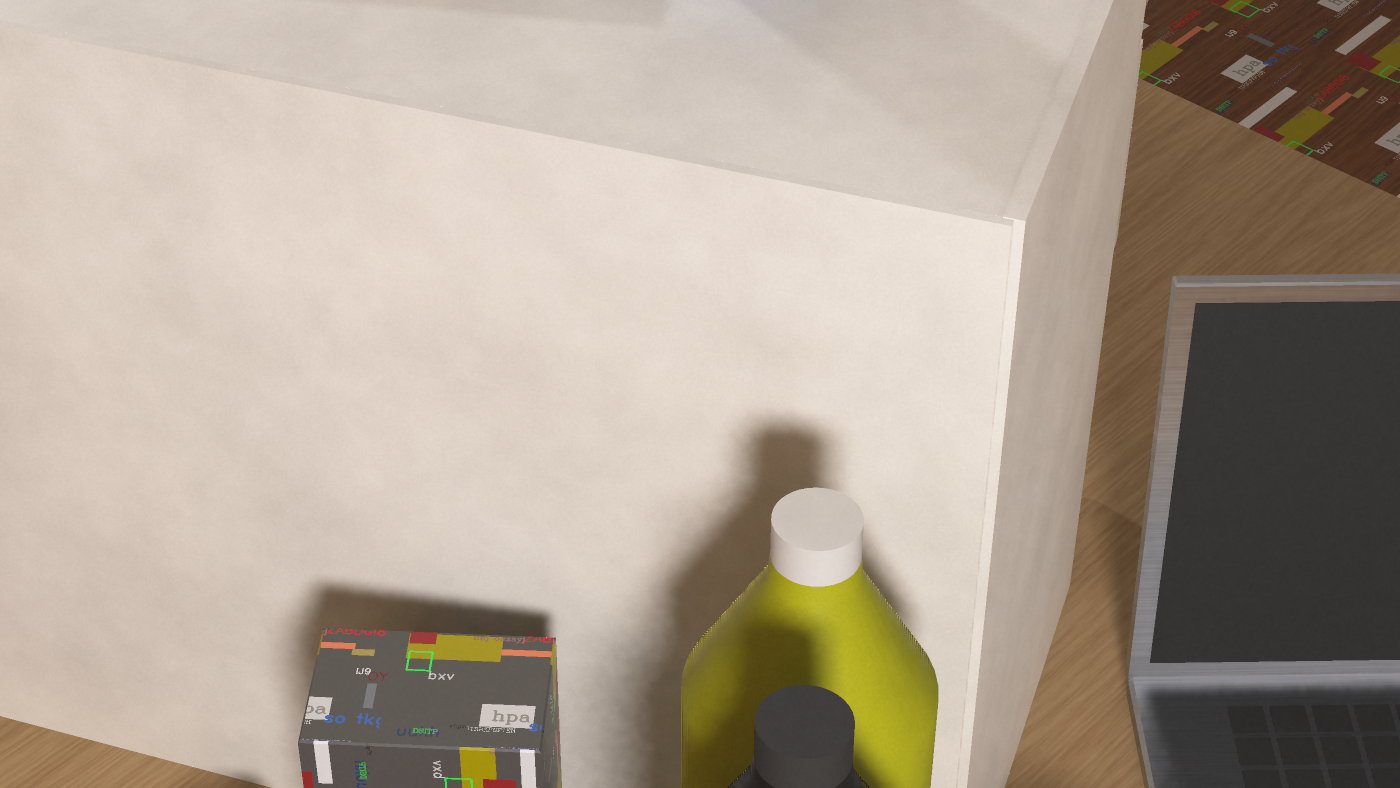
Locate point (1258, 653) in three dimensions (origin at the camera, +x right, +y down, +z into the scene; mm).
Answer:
(252, 117, 1237)

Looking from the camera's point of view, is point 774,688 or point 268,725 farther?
point 268,725

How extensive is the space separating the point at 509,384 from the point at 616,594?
103 millimetres

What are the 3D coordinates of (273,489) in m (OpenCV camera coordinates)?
(-0.169, 0.038, 1.082)

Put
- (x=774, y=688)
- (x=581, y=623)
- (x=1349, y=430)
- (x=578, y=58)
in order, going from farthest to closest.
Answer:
(x=1349, y=430) > (x=581, y=623) > (x=578, y=58) > (x=774, y=688)

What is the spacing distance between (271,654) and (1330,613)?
468mm

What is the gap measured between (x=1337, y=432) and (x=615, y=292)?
14.55 inches

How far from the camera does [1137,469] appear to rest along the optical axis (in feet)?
4.49

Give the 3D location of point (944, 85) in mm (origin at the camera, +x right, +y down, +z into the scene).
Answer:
(85, -107, 949)

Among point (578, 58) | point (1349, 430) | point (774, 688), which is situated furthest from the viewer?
point (1349, 430)

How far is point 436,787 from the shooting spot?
1.01 m

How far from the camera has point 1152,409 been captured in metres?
1.40

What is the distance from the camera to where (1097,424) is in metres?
1.40

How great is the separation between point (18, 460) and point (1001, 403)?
0.42m

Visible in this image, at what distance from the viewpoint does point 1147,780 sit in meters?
1.20

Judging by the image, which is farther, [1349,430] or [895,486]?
[1349,430]

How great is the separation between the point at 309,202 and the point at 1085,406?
386 millimetres

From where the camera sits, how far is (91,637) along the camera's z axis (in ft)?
3.87

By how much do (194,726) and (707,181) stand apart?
0.42m

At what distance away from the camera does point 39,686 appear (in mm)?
1214

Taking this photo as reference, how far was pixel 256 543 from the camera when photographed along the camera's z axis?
3.628 feet

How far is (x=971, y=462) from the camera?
95.7cm
